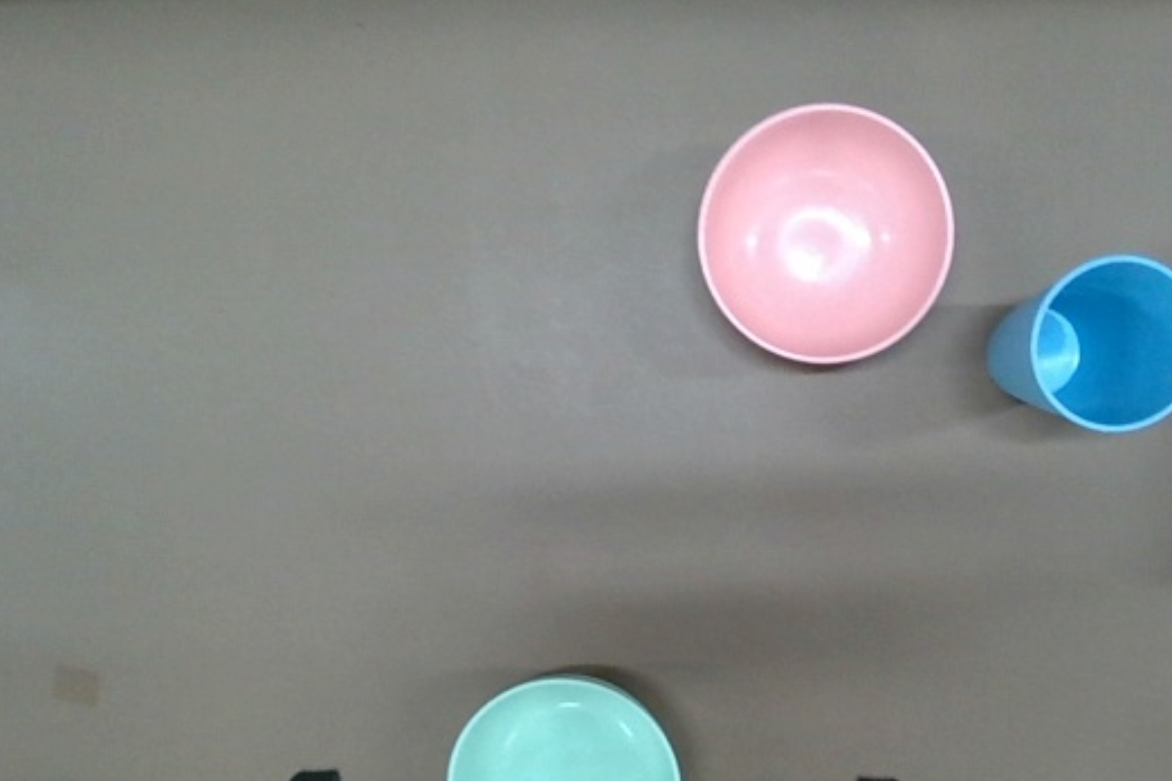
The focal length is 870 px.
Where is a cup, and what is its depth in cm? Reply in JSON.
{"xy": [1103, 351], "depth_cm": 48.4}
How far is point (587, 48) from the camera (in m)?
0.506
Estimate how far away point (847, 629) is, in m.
0.538
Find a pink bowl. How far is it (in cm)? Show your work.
Position in the image: (825, 218)
Edge pixels: (735, 324), (917, 141)
Span in pixels = √((917 − 735)² + (324 − 141)²) = 258 px
True span ≈ 13.4 cm
Distance from the camera = focal length × true span ÷ span in pixels = 870 × 13.4 ÷ 258 = 45.2 cm
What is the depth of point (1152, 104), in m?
0.498
